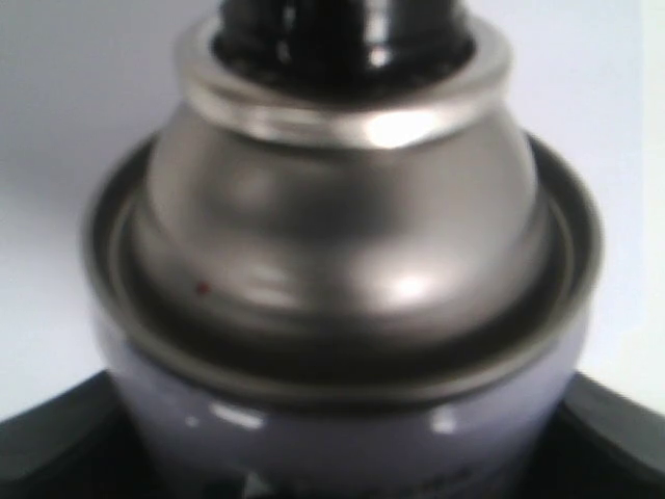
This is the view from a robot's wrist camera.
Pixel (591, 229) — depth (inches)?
About 7.3 in
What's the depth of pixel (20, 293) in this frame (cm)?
About 13.7 cm
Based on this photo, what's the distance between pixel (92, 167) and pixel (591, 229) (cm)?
About 16.4 cm
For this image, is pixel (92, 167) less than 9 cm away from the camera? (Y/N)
N
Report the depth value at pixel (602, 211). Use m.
About 0.181 m
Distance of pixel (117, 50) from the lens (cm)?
About 12.9 cm
